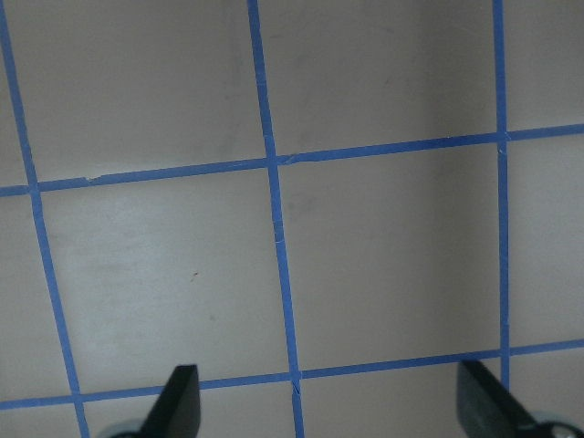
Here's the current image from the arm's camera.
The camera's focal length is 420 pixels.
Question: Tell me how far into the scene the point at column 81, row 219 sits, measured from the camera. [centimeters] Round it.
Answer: Maybe 45 centimeters.

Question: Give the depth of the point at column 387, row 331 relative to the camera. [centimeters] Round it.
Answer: Depth: 48 centimeters.

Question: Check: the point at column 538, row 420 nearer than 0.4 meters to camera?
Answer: no

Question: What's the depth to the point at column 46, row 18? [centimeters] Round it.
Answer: Looks like 41 centimeters.

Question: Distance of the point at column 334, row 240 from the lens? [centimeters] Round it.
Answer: 46 centimeters from the camera.

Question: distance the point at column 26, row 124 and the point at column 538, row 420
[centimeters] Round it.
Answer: My estimate is 66 centimeters.

